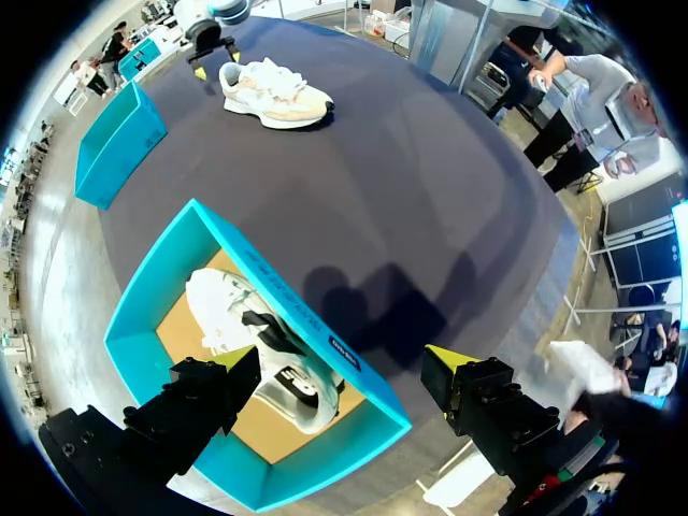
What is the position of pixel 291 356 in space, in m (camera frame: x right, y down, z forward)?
(-0.061, 0.113, 0.254)

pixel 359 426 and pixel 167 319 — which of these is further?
pixel 167 319

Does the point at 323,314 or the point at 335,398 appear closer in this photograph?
the point at 335,398

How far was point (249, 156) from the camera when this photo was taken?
38.7cm

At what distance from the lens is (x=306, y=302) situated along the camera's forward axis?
0.350 meters

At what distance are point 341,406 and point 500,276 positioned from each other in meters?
0.375

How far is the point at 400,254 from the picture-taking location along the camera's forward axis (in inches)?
14.35

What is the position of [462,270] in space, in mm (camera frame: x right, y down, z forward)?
(213, 13, 363)

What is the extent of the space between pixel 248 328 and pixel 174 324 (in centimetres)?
21.3

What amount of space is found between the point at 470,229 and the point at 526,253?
162mm

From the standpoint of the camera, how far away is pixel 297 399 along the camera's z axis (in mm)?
279

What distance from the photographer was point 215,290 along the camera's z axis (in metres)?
0.278

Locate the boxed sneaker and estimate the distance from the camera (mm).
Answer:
(229, 305), 271 mm

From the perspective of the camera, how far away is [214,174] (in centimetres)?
38.1

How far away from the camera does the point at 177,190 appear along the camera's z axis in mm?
377

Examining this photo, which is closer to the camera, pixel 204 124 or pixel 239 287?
pixel 239 287

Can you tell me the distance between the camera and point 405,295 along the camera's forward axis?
0.355 metres

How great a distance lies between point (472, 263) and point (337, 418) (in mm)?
360
